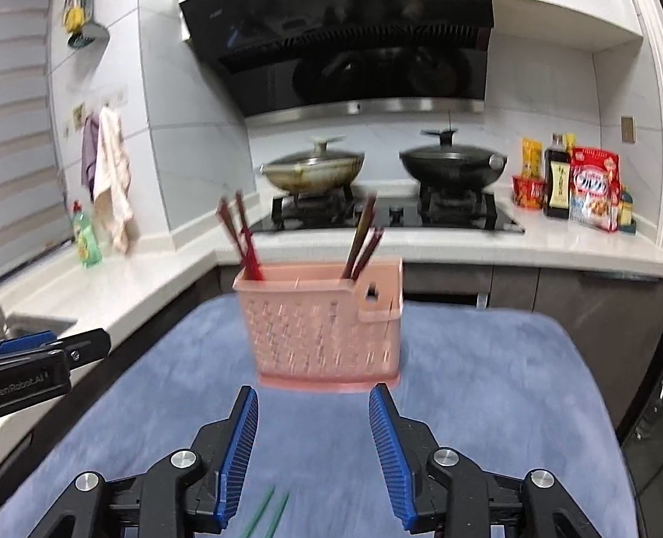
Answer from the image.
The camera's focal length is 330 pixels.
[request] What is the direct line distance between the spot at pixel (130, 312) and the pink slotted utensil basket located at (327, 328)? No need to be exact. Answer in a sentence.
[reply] In the real scene, the spot at pixel (130, 312) and the pink slotted utensil basket located at (327, 328) are separated by 40 cm, point to point.
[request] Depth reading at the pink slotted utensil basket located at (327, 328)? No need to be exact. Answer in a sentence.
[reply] The image puts the pink slotted utensil basket located at (327, 328) at a depth of 36 cm.
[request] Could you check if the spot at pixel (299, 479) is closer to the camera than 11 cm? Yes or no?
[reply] No.
